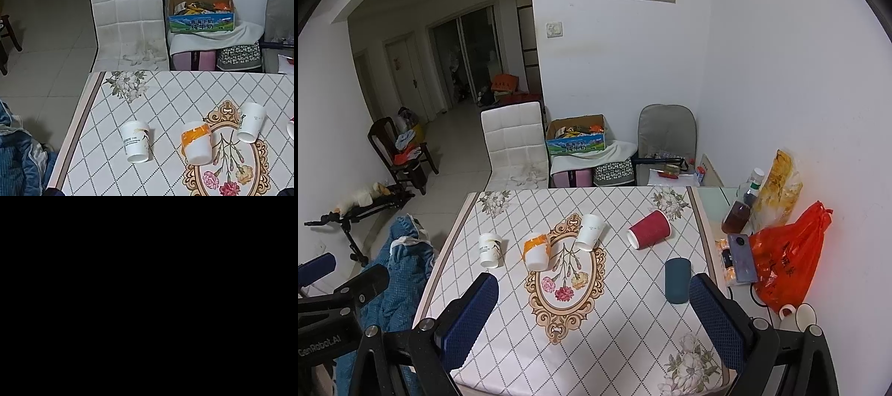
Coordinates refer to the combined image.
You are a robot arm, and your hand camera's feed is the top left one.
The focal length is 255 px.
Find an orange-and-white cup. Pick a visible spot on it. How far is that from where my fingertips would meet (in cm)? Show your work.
Where the fingertips would meet: at (168, 180), depth ≈ 13.1 cm
Orange-and-white cup: at (196, 142), depth ≈ 58.6 cm
Ahead = object depth − fingertip depth = 58.6 − 13.1 = 45.5 cm
Right of the fingertips ≈ 6.4 cm
Down from the fingertips ≈ 3.0 cm
Straight-line distance = √(ahead² + right² + down²) = √(45.5² + 6.4² + 3.0²) = 46.0 cm
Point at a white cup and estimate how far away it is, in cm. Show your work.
Pixel: (251, 122)
Opposite edges: (249, 143), (254, 103)
Apparent size = √((254 − 249)² + (143 − 103)²) = 40 px
Actual size ≈ 10.6 cm
Depth = focal length × actual size ÷ apparent size = 255 × 10.6 ÷ 40 = 67.6 cm
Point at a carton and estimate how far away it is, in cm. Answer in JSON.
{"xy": [200, 11], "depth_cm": 126.4}
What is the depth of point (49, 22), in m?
2.561
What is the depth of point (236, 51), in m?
1.286
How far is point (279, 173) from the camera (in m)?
0.592
